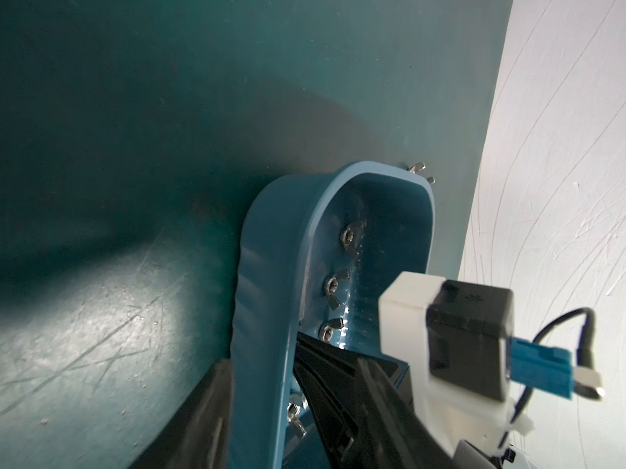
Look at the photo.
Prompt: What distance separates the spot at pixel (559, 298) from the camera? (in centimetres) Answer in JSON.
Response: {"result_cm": 56.4}

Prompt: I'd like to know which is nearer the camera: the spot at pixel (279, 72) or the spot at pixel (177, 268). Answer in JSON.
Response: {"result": "spot at pixel (177, 268)"}

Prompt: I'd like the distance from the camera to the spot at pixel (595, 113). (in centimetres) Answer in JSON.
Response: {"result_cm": 50.9}

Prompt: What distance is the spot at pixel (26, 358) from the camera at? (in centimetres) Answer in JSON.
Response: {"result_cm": 9.6}

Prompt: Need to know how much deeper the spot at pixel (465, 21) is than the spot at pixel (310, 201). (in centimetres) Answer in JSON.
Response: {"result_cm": 25.7}

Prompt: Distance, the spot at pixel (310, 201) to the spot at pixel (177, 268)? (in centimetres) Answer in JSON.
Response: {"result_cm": 7.8}

